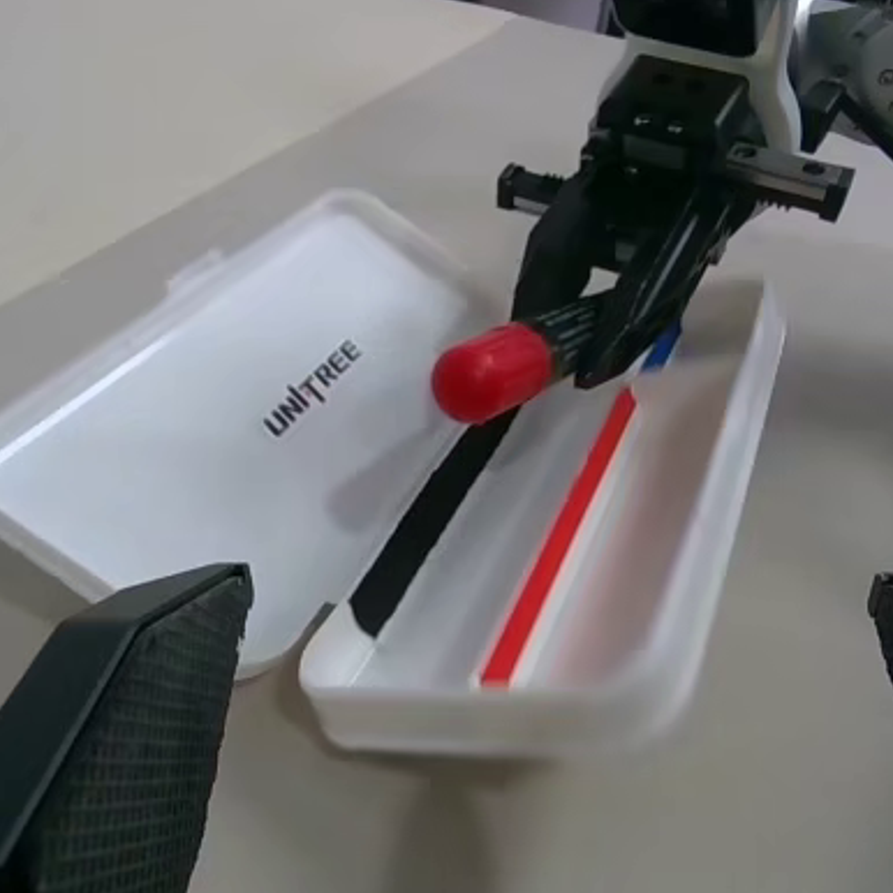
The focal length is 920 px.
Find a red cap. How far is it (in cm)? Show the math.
Location: (500, 366)
Edges: (475, 338), (511, 409)
Size in pixels = √((511 − 475)² + (409 − 338)²) = 80 px
Actual size ≈ 1.7 cm
Distance = focal length × actual size ÷ size in pixels = 920 × 1.7 ÷ 80 = 19.6 cm
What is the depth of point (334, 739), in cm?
20.2
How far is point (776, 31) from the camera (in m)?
0.240
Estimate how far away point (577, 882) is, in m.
0.191
